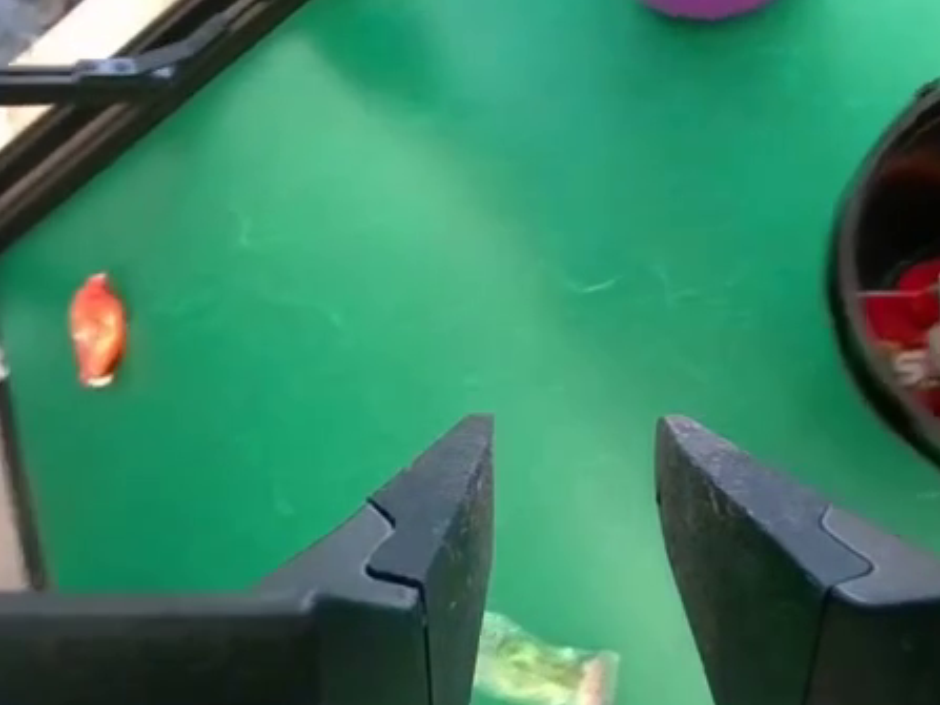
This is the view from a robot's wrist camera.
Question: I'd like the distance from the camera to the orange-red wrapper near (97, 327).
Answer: It's roughly 0.478 meters from the lens.

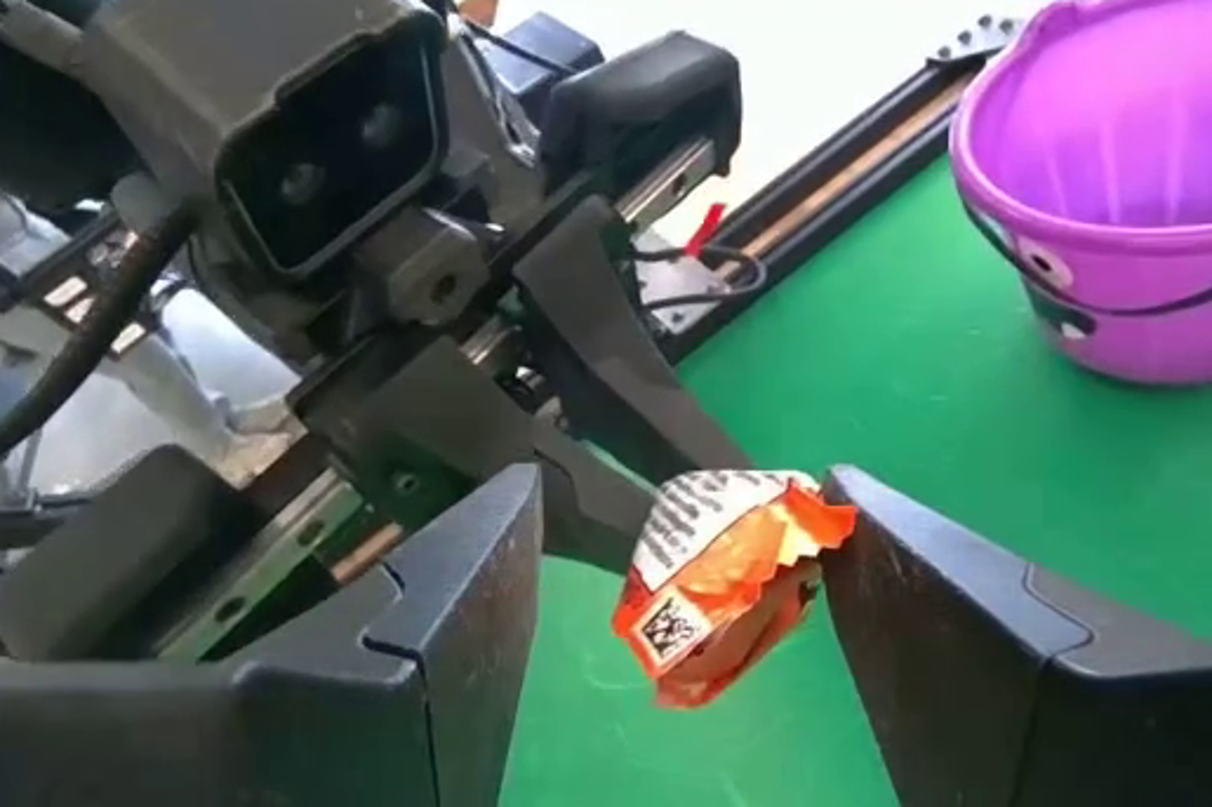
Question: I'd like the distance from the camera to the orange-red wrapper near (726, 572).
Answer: It's roughly 0.099 meters from the lens.

